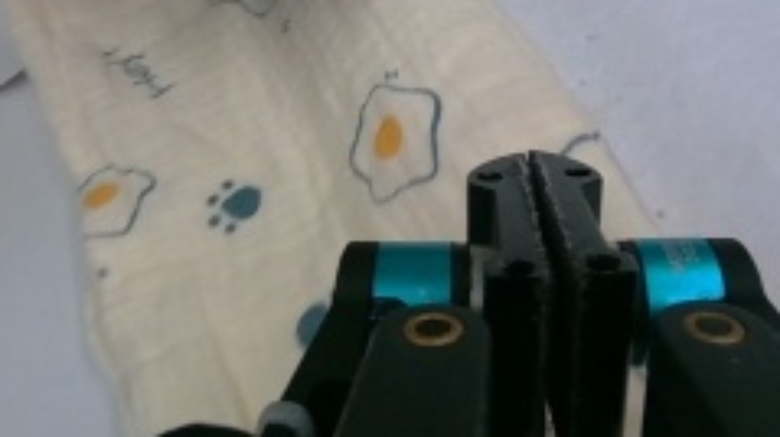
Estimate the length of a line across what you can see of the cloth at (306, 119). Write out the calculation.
Actual size ~ 13.6 cm
Opposite edges: (81, 218), (515, 28)
Apparent size = sqrt((515 - 81)**2 + (218 - 28)**2) = 474 px
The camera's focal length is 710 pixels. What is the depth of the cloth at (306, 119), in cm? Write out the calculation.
Distance = focal length * actual size / apparent size = 710 * 13.6 / 474 = 20.4 cm
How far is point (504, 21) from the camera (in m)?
0.205
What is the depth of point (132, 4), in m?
0.248
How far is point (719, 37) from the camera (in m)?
0.188
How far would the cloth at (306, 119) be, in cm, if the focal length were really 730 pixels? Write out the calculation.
Distance = focal length * actual size / apparent size = 730 * 13.6 / 474 = 20.9 cm
